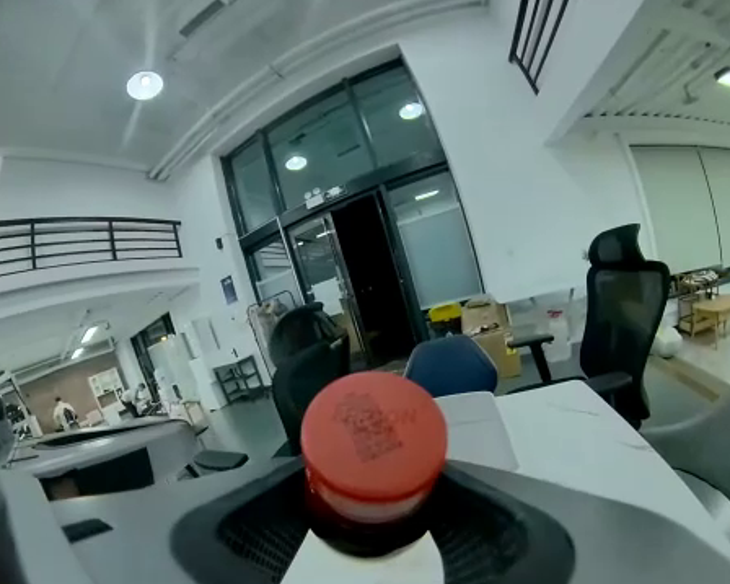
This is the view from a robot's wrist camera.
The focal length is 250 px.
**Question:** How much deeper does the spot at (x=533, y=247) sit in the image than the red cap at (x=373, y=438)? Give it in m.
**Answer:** 2.47

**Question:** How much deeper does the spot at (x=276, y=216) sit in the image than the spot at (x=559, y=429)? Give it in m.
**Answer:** 3.48

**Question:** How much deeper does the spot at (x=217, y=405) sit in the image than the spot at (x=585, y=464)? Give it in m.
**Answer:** 3.37

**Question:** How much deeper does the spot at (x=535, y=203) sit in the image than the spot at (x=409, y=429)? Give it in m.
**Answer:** 2.43

